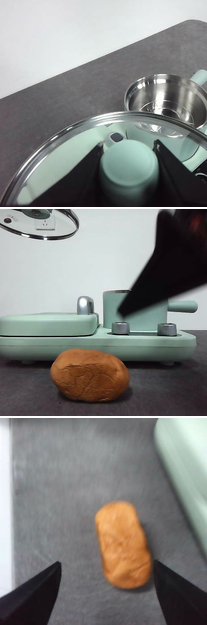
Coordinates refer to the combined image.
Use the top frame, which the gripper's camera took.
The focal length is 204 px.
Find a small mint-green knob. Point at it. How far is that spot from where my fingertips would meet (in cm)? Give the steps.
Where the fingertips would meet: at (130, 148), depth ≈ 12.3 cm
Small mint-green knob: at (128, 171), depth ≈ 9.4 cm
Forward = object depth - fingertip depth = 9.4 - 12.3 = -2.9 cm
Right of the fingertips ≈ -0.1 cm
Down from the fingertips ≈ 0.4 cm
Distance = √(forward² + right² + down²) = √((-2.9)² + (-0.1)² + 0.4²) = 2.9 cm
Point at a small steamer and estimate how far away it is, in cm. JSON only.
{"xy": [168, 101], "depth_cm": 43.4}
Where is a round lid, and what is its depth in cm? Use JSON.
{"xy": [130, 162], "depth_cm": 9.8}
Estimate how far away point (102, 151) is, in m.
0.12
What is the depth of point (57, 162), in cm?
15.1
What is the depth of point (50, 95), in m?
0.60
